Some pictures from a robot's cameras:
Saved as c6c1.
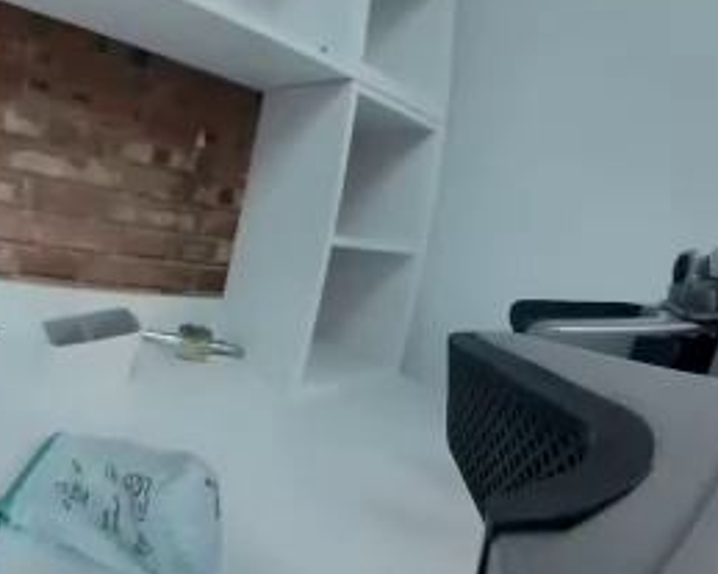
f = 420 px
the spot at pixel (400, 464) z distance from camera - 0.584 m
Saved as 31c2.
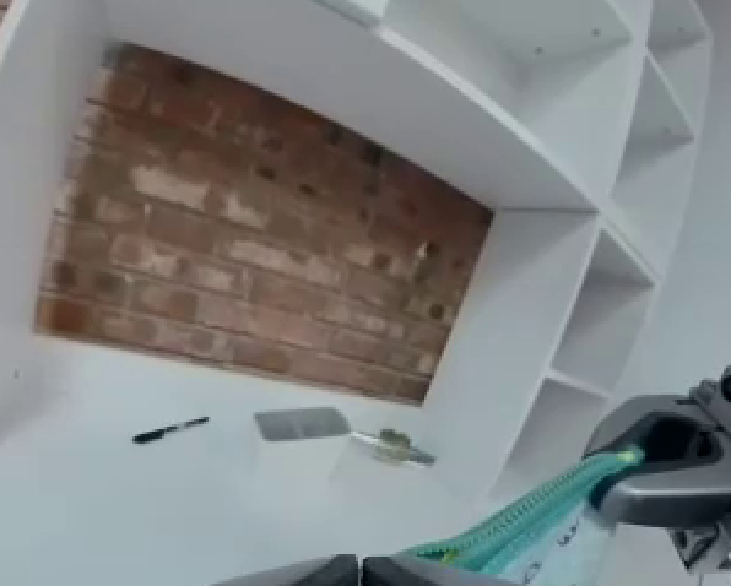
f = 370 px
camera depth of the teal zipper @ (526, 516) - 0.131 m
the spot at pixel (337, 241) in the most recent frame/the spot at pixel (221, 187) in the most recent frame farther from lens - The spot at pixel (337, 241) in the most recent frame
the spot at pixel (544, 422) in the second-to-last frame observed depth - 0.097 m
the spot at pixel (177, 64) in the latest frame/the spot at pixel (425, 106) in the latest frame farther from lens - The spot at pixel (177, 64) in the latest frame
